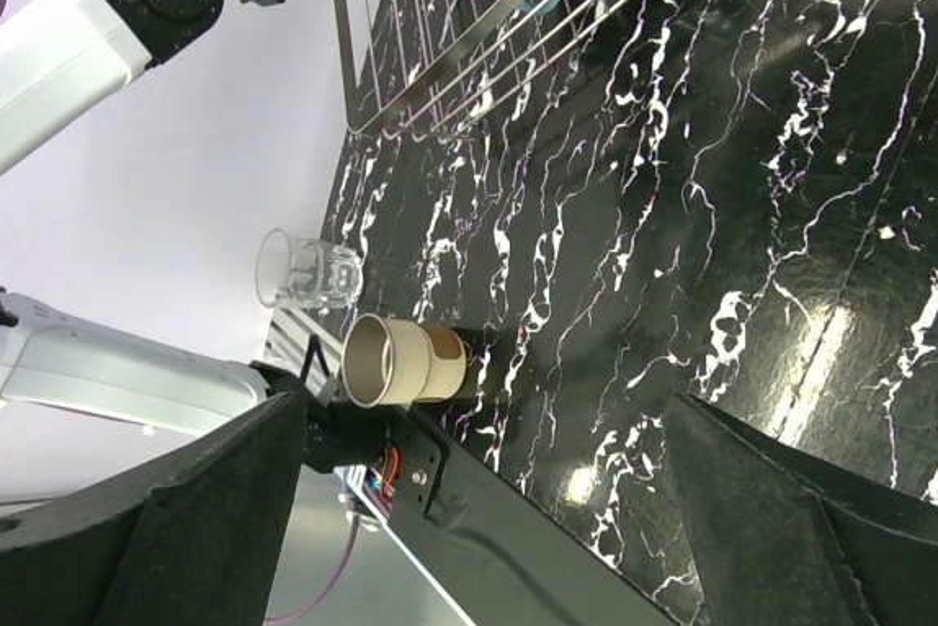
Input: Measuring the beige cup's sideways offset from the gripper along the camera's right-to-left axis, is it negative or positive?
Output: Positive
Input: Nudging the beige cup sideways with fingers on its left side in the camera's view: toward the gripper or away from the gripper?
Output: Toward the gripper
